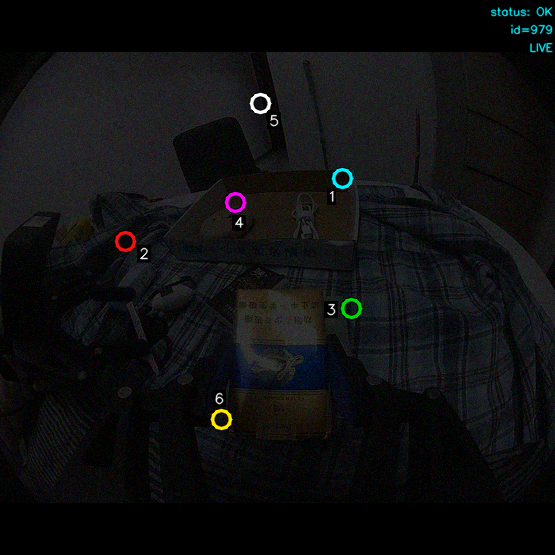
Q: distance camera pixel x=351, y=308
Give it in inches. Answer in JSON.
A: {"estimate_in": 7.2}
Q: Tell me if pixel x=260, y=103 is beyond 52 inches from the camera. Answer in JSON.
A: {"estimate": true}
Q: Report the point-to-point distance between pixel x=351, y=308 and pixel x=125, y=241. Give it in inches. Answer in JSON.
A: {"estimate_in": 15.0}
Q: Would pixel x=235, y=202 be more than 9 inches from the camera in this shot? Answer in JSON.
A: {"estimate": true}
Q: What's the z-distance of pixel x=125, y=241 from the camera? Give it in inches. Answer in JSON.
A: {"estimate_in": 12.3}
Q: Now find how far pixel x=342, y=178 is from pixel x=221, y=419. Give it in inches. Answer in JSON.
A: {"estimate_in": 13.9}
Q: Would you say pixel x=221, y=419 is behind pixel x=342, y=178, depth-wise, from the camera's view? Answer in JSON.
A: {"estimate": false}
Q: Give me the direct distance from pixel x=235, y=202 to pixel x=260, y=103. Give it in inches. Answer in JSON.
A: {"estimate_in": 160.8}
